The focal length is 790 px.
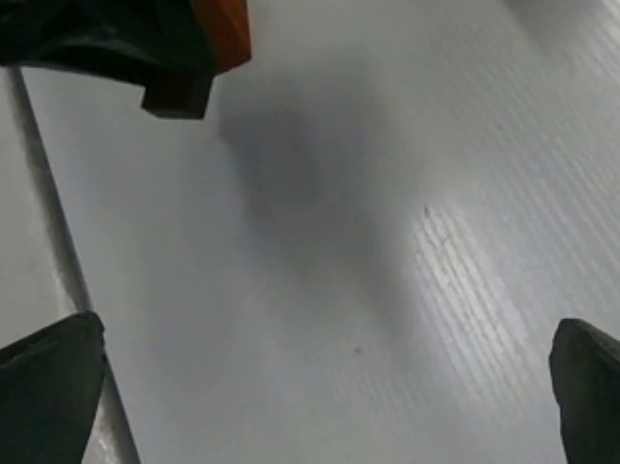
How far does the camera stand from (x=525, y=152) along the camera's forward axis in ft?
1.039

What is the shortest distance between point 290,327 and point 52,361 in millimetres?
239

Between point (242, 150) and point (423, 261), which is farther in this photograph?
point (242, 150)

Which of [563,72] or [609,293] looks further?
[563,72]

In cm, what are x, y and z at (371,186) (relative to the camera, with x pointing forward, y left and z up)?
(35.6, -2.8, 2.1)

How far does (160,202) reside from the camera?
0.431 metres

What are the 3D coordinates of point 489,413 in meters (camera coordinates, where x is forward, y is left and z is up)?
(0.303, -0.070, -0.071)

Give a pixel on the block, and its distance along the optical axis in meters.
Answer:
(214,14), 0.407 meters

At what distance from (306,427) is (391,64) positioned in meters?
0.170

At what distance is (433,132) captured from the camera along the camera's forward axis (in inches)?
13.50

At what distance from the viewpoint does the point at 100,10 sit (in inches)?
12.08

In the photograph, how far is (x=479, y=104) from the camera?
0.333 metres

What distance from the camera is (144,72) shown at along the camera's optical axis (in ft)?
1.254

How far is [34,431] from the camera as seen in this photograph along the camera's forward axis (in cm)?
12.1

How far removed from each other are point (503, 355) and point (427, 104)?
0.116 meters

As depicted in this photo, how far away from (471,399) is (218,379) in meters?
0.132

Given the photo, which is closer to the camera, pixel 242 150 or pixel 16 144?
pixel 242 150

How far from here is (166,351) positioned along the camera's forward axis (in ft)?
1.331
